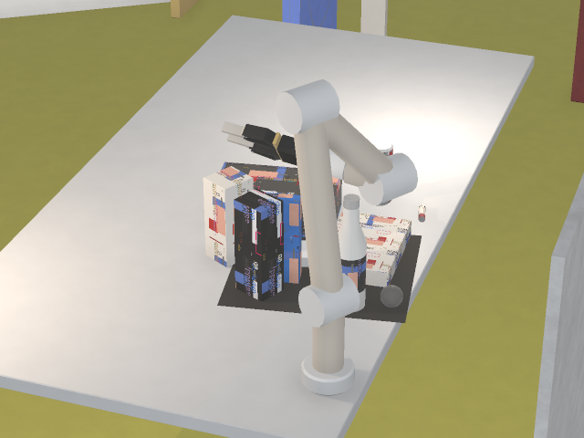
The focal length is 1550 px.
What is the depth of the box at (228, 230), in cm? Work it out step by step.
Actual size: about 19.5 cm
Edges: (228, 167), (228, 265)
Apparent size = 265 - 167 = 98 px
Depth = focal length * actual size / apparent size = 1550 * 19.5 / 98 = 308.4 cm
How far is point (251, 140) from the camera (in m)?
2.703
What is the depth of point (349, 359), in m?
2.728
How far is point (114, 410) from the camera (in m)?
2.698
